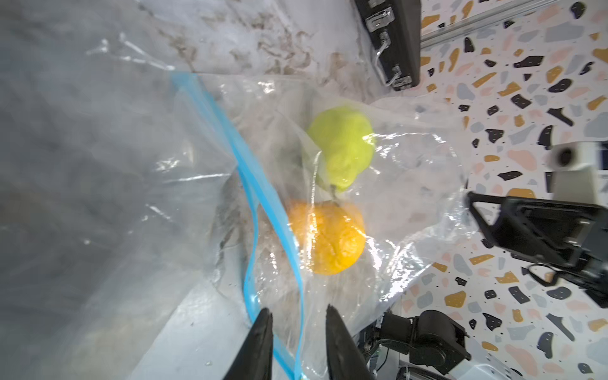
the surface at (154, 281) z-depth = 5 inches
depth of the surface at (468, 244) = 25 inches
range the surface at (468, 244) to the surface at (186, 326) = 30 inches
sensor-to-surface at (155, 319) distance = 5 inches
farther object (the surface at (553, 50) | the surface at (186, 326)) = The surface at (553, 50)
